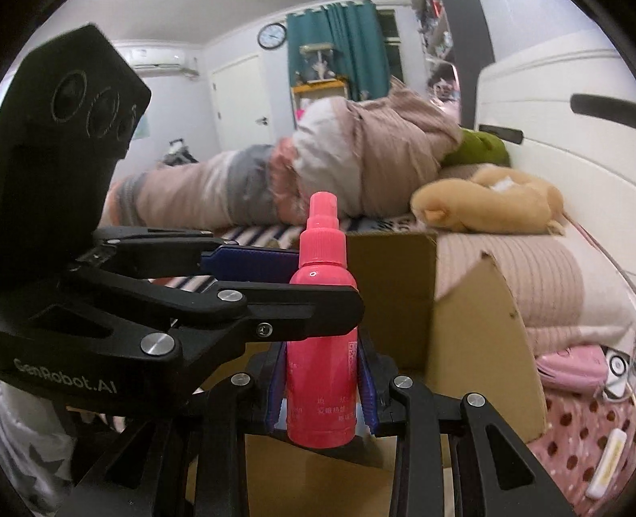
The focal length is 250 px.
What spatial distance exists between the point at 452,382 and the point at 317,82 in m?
2.942

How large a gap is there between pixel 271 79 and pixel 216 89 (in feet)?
2.953

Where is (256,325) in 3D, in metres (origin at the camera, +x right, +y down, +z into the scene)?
(-0.017, 0.018, 0.066)

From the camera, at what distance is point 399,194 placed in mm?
606

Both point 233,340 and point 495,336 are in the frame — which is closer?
point 233,340

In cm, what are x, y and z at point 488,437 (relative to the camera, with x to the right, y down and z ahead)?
(5.3, 5.4, 4.7)

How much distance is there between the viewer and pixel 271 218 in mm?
717

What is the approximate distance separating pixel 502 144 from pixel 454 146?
317 millimetres

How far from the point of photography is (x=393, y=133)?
52.6 centimetres

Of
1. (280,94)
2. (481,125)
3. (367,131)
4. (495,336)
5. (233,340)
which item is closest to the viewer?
(233,340)

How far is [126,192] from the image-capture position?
72.3cm

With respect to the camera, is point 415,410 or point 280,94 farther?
point 280,94

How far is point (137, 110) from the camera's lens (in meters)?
0.087

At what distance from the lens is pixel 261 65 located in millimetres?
2459

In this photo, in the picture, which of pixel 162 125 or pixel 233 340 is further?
pixel 162 125

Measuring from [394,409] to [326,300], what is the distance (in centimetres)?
4.3

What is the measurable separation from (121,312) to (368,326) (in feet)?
0.770

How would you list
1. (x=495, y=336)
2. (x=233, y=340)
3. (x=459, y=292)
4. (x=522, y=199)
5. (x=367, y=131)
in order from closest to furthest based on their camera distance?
(x=233, y=340), (x=495, y=336), (x=459, y=292), (x=522, y=199), (x=367, y=131)

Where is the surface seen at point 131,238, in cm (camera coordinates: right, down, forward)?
(-9.1, -1.1, 9.6)

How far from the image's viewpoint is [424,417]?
0.184 feet

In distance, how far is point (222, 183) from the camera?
2.224 ft

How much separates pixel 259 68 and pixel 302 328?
3588 mm

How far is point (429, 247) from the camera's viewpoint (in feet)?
0.606
